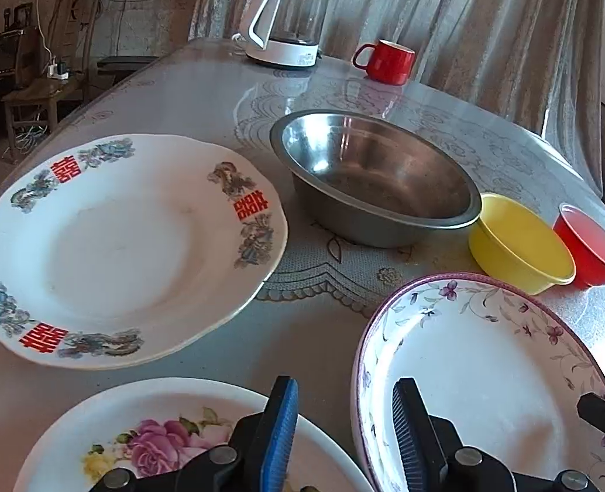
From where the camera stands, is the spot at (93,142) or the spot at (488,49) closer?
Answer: The spot at (93,142)
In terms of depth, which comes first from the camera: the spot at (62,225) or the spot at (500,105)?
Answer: The spot at (62,225)
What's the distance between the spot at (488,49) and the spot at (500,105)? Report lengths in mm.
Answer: 309 millimeters
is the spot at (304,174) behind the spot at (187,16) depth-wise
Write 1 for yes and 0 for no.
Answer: 0
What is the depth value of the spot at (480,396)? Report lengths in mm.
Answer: 183 millimeters
